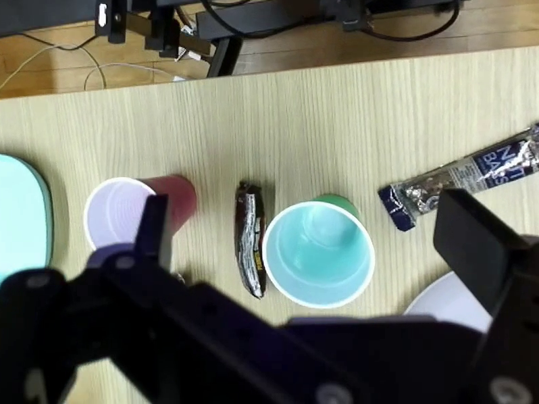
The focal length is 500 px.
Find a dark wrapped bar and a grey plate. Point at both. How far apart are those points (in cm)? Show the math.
Dark wrapped bar: pixel (248, 238), depth ≈ 53.3 cm
Grey plate: pixel (452, 303), depth ≈ 48.8 cm
Difference in the image plane ≈ 20.5 cm
Depth difference = 53.3 - 48.8 = 4.5 cm
Straight-line distance = √(difference in the image plane² + depth difference²) = √(20.5² + 4.5²) = 21.0 cm
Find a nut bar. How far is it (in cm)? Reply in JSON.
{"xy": [494, 167], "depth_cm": 46.1}
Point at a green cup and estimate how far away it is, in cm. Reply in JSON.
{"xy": [319, 255], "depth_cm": 51.6}
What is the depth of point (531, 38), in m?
1.079
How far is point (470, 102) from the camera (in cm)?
47.6
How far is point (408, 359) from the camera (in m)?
0.086
